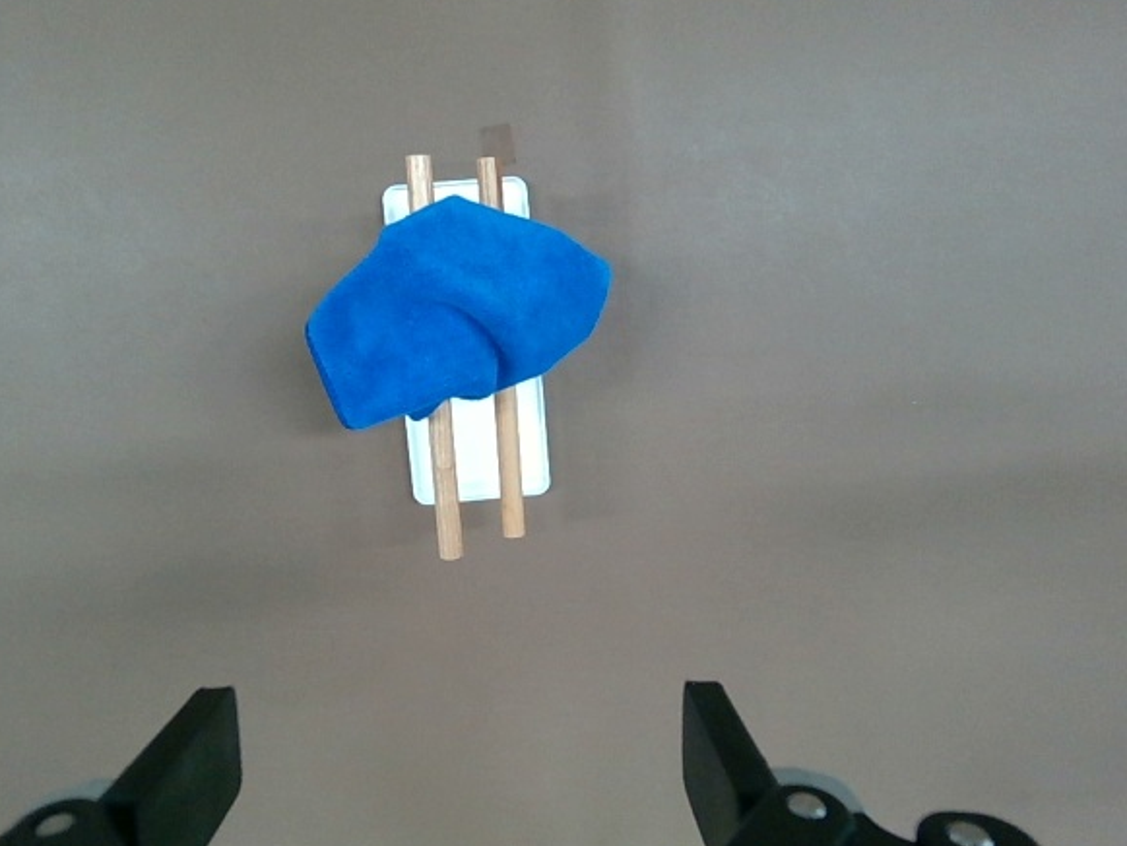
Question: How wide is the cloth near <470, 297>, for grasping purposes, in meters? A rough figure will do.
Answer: 0.11

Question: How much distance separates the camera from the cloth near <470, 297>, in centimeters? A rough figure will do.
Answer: 39

